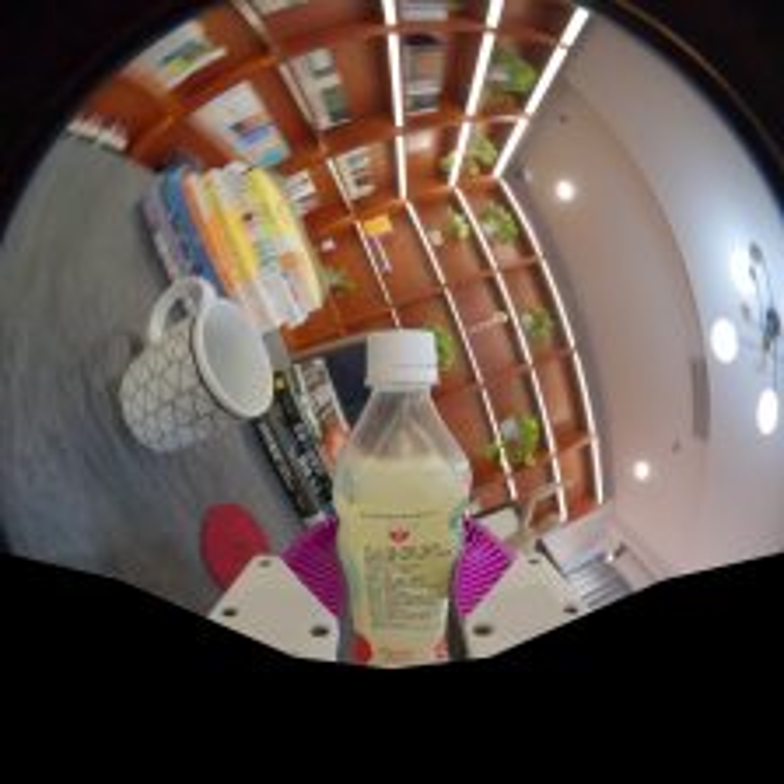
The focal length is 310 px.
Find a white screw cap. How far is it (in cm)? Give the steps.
Pixel: (407, 355)
Endpoints: (400, 330), (400, 390)
Span in pixels = 390 - 330 = 60 px
Physical span: about 2.1 cm
Depth = focal length * physical span / span in pixels = 310 * 2.1 / 60 = 10.8 cm
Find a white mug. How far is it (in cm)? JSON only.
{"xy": [194, 365], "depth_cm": 13.4}
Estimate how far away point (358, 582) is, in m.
0.10
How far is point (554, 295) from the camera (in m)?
2.23
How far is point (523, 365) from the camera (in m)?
2.42
